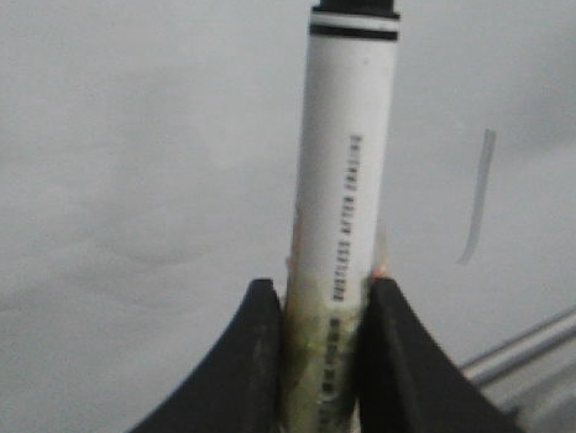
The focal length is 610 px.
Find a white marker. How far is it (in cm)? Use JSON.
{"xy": [352, 45], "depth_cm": 9.4}
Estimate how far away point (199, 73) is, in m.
0.165
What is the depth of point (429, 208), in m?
0.248
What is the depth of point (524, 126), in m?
0.252
